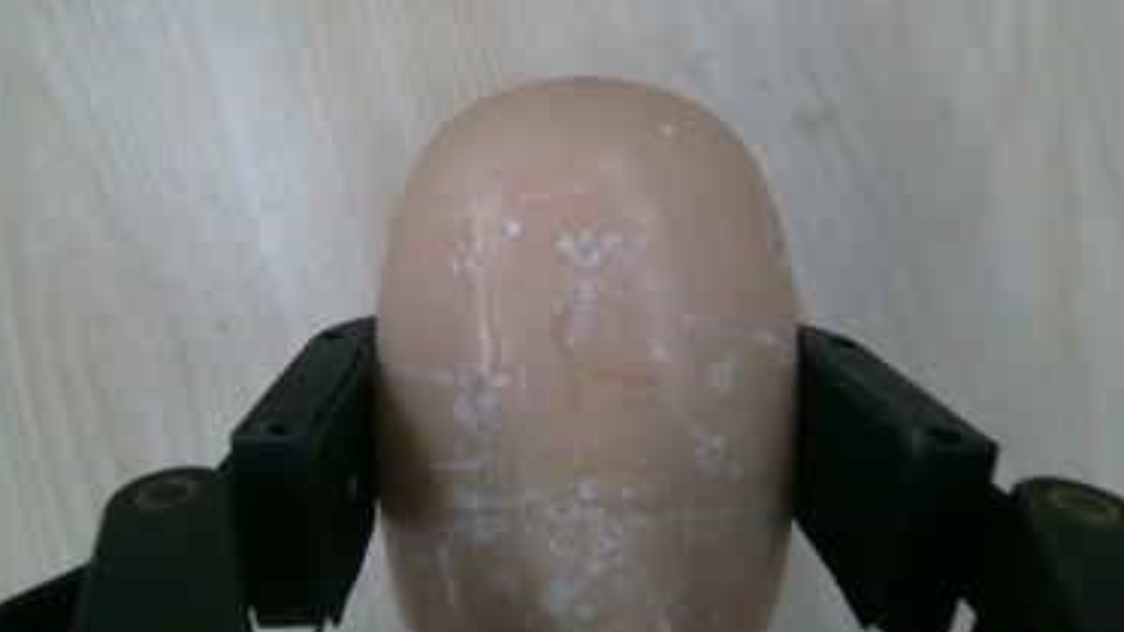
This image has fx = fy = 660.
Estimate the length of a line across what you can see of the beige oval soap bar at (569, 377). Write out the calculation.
Actual span ≈ 5.2 cm
Endpoints: (379, 377), (796, 377)
Span in the image = 796 - 379 = 417 px
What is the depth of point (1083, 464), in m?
0.125
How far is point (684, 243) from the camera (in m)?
0.075
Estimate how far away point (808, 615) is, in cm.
12.7
